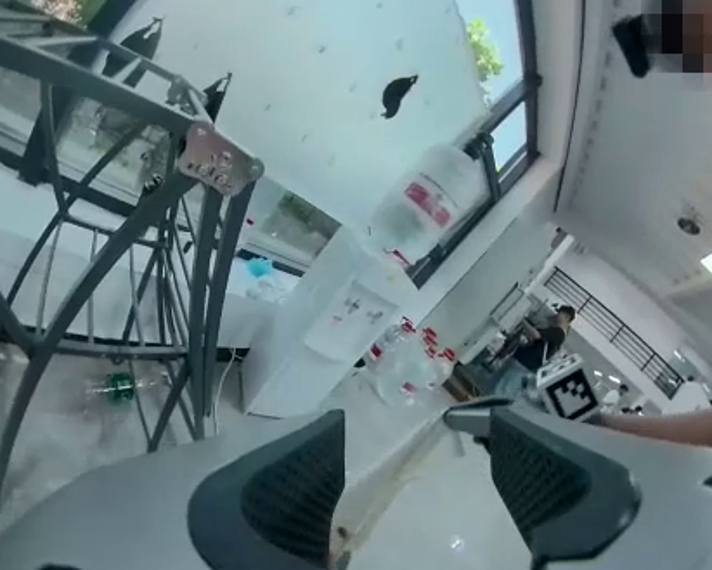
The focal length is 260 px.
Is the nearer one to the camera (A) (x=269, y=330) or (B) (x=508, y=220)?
(A) (x=269, y=330)

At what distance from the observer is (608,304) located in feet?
17.10

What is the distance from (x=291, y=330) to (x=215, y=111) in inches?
33.05

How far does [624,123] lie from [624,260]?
1982mm

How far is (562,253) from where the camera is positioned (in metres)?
6.24

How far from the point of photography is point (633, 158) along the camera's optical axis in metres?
1.34

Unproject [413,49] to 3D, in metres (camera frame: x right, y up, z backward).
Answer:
(0.207, 1.121, -0.974)

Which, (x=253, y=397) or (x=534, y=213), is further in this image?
(x=534, y=213)

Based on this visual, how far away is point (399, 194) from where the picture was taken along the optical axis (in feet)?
2.92

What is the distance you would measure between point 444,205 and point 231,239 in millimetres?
728

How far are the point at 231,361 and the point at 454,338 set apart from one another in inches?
72.33

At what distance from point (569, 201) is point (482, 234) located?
1745 mm

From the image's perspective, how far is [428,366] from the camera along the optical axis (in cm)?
171.5

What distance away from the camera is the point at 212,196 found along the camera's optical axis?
0.29 metres

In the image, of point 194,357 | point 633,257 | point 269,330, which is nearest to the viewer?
point 194,357

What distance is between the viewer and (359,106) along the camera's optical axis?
43.24 inches

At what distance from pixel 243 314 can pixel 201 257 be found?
827 millimetres

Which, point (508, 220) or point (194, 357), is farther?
point (508, 220)

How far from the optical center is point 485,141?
33.38 inches

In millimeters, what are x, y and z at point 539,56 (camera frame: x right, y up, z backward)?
(1175, 1653, -1182)

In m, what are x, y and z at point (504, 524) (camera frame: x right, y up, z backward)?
(0.933, -1.702, -1.228)

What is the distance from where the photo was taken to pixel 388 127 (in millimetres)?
1251

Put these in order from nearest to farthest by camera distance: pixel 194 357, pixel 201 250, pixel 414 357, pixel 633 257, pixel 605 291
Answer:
pixel 201 250 < pixel 194 357 < pixel 414 357 < pixel 633 257 < pixel 605 291
